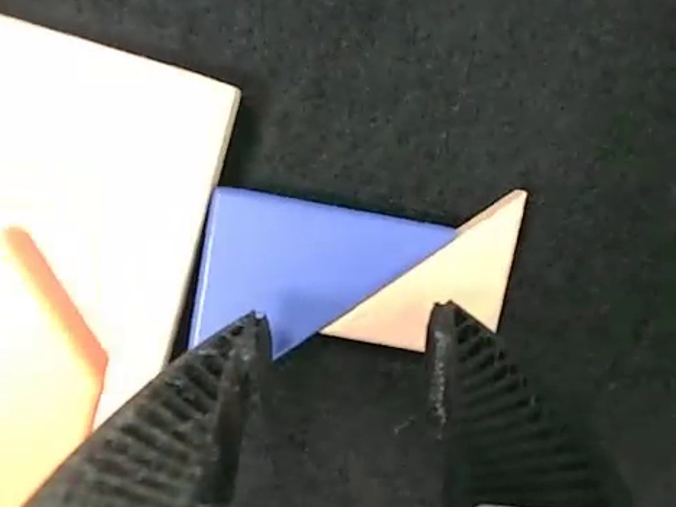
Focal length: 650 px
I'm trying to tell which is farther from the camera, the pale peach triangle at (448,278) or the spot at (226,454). Looks like the pale peach triangle at (448,278).
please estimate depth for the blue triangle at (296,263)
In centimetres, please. That's 13 cm.
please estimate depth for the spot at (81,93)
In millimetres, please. 122 mm from the camera.
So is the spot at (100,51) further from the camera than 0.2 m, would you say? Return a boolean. false
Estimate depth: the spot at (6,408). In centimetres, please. Depth: 13 cm.
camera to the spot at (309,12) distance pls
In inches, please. That's 5 in.
